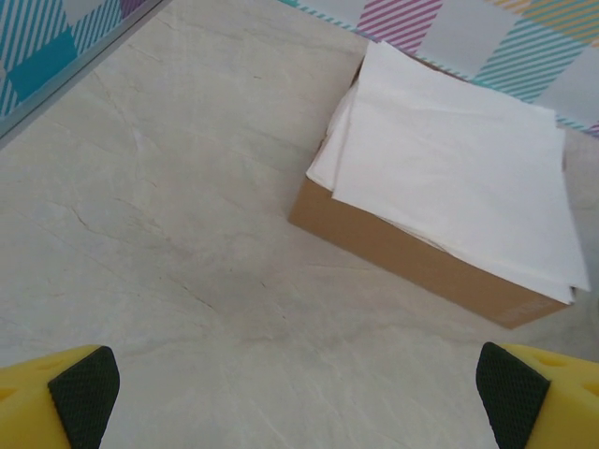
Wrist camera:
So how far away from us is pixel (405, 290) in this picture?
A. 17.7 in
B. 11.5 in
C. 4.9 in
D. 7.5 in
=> B
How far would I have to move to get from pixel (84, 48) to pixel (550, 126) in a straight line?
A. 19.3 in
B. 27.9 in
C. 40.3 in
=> A
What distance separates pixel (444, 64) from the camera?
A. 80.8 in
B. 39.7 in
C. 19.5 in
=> C
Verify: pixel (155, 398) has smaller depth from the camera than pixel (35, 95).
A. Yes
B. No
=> A
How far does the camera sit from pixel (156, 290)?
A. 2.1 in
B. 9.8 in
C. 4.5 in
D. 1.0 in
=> B
